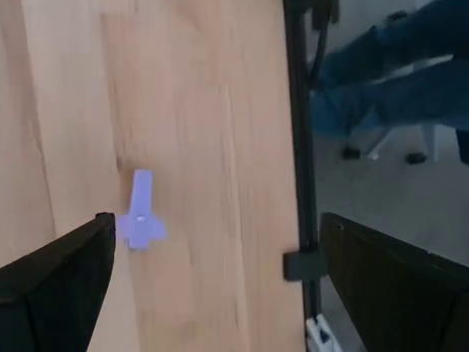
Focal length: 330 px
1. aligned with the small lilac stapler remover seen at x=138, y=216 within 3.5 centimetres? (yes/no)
No
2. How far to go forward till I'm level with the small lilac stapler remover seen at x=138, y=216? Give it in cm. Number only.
9.1
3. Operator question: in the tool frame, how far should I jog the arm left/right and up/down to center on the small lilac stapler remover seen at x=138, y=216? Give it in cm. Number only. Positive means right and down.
-4.4, 4.2
